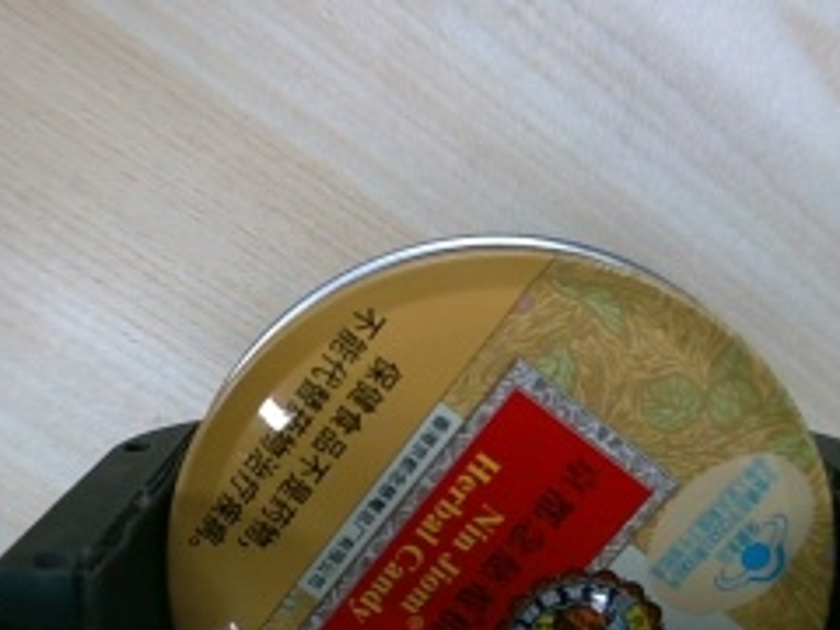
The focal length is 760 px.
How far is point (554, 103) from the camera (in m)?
0.138
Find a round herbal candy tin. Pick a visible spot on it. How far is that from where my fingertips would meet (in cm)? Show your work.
Where the fingertips would meet: at (471, 463), depth ~ 11.2 cm
Round herbal candy tin: at (502, 505), depth ~ 6.6 cm
Ahead = object depth - fingertip depth = 6.6 - 11.2 = -4.6 cm
Right of the fingertips ~ -0.1 cm
Down from the fingertips ~ 0.1 cm
Total distance = sqrt(ahead**2 + right**2 + down**2) = sqrt((-4.6)**2 + (-0.1)**2 + 0.1**2) = 4.6 cm
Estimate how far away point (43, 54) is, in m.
0.135
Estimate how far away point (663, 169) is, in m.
0.140
